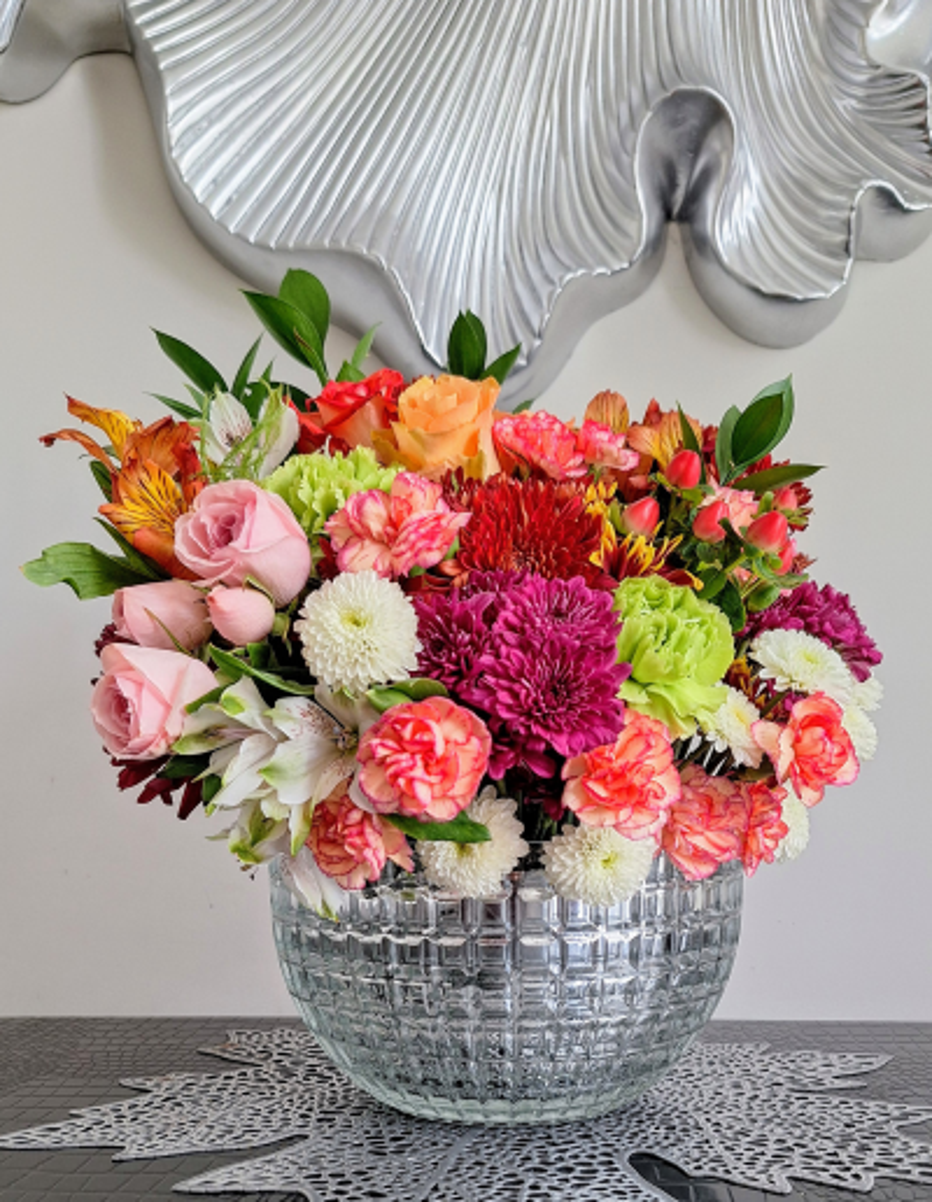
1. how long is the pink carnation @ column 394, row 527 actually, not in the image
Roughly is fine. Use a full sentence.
Physically, the pink carnation @ column 394, row 527 is about 57 millimetres in length.
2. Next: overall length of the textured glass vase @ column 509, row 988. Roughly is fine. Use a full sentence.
Physically, the textured glass vase @ column 509, row 988 is about 193 millimetres in length.
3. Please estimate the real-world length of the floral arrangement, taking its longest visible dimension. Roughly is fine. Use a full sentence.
The physical length of the floral arrangement comes to roughly 359 millimetres.
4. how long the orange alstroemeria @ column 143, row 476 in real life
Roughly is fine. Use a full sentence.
The longest side of the orange alstroemeria @ column 143, row 476 is approximately 92 millimetres.
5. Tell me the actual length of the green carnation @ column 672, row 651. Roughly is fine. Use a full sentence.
The estimate for the length of the green carnation @ column 672, row 651 is 68 millimetres.
